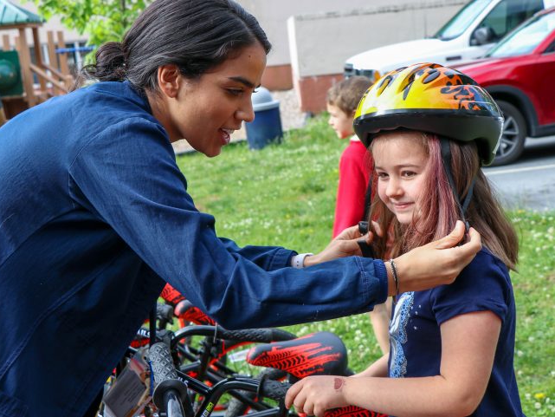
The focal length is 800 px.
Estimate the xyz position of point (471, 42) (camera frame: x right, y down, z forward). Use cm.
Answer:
(308, -262, 1263)

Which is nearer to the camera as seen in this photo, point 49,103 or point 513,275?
point 49,103

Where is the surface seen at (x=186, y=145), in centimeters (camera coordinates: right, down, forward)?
(-199, -138, 1741)

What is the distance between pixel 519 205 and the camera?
830 cm

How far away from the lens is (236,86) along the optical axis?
87.0 inches

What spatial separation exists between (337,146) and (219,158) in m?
2.32

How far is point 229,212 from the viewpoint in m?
10.1

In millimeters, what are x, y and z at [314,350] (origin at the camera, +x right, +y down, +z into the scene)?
(132, 504, 2823)

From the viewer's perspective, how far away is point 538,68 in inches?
420

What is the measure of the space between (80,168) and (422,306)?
98cm

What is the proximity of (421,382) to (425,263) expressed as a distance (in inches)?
15.3

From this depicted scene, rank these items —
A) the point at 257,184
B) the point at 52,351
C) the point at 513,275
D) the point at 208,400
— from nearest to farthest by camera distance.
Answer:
the point at 52,351
the point at 208,400
the point at 513,275
the point at 257,184

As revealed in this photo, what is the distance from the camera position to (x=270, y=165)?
13.1 m

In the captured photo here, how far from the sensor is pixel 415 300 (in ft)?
7.32

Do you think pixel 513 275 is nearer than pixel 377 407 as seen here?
No

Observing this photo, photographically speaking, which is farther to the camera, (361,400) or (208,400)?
(208,400)

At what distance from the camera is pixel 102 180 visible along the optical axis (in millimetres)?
1898

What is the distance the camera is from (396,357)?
7.69 ft

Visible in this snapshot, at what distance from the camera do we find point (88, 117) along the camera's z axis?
2.00 m

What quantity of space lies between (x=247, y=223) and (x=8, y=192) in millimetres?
7119

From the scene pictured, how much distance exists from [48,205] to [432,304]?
104 centimetres

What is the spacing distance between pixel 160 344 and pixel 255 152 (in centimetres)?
1244

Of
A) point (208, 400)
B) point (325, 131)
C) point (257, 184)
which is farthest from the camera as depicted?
point (325, 131)
